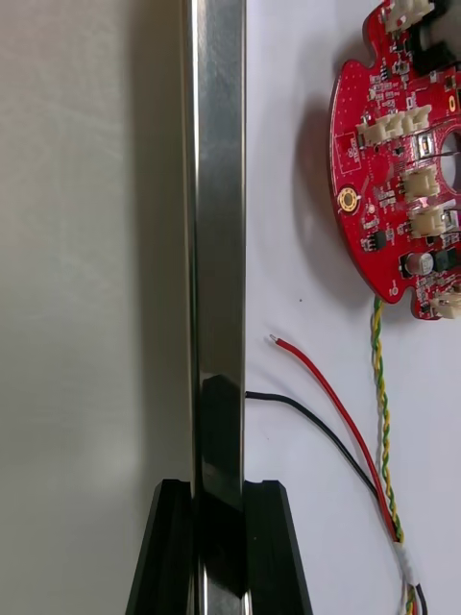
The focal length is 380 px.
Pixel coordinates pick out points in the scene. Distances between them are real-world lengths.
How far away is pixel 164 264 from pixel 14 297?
4.2 cm

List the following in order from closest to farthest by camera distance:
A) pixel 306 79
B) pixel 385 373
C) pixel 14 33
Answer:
1. pixel 14 33
2. pixel 306 79
3. pixel 385 373

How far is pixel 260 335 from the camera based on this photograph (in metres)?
0.129

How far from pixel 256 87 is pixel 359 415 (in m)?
0.124

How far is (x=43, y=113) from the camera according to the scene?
0.097 m

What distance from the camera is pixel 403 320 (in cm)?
15.0

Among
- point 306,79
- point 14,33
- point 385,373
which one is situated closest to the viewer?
point 14,33

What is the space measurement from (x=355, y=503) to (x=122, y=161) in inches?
6.15

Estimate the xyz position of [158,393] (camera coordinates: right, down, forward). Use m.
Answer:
(-0.020, 0.027, 0.119)

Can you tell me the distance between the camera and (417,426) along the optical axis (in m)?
0.161

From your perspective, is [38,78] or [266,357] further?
[266,357]

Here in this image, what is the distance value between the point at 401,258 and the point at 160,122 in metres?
0.096

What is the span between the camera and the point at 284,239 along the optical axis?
0.127 m

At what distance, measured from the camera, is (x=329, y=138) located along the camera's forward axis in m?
0.121

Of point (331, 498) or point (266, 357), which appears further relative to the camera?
point (331, 498)

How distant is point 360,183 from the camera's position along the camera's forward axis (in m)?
0.128

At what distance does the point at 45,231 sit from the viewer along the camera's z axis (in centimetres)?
10.1

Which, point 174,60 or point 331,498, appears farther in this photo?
point 331,498

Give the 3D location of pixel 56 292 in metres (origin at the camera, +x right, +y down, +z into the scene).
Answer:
(-0.046, -0.004, 0.104)

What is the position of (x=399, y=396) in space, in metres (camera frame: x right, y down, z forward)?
(0.072, 0.037, 0.155)

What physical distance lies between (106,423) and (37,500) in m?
0.030

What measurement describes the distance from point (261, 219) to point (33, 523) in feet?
0.383

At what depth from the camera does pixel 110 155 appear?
10.3 centimetres
